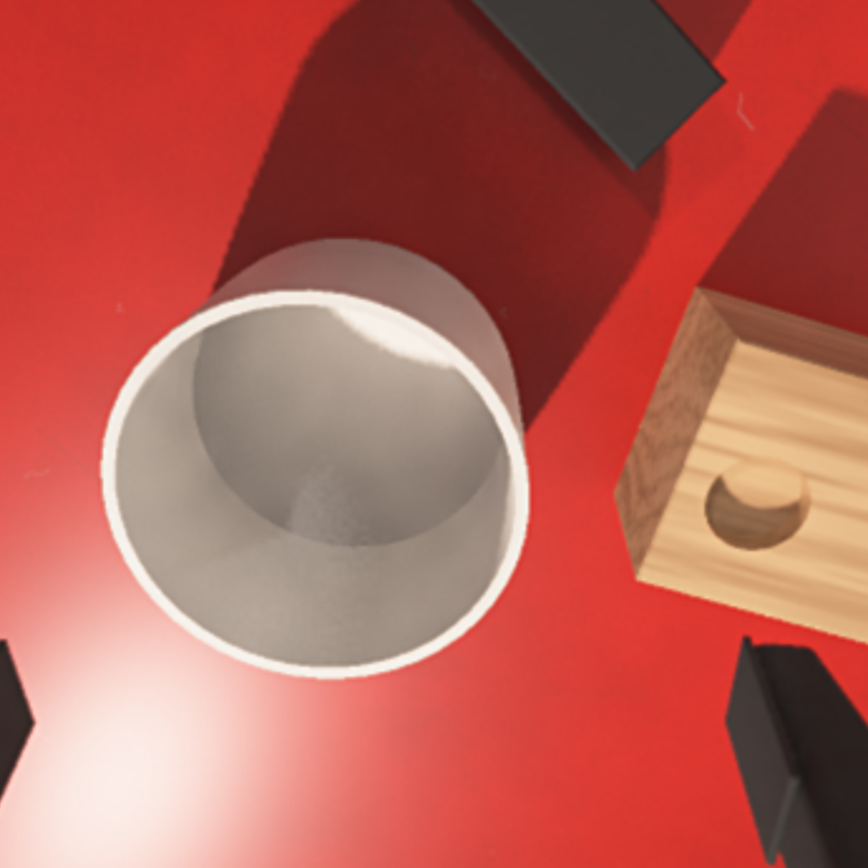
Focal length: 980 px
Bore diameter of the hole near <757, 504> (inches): 0.7
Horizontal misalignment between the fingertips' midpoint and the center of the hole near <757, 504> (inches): 2.4
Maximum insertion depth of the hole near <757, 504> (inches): 0.2
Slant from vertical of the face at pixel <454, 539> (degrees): 2
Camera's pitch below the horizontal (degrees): 68
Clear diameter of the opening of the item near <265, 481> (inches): 2.7
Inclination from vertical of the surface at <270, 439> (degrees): 90
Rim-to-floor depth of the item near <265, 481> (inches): 1.7
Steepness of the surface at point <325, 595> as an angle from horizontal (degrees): 89
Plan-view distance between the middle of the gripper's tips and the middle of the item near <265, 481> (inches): 0.6
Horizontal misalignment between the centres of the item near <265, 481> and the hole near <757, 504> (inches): 3.0
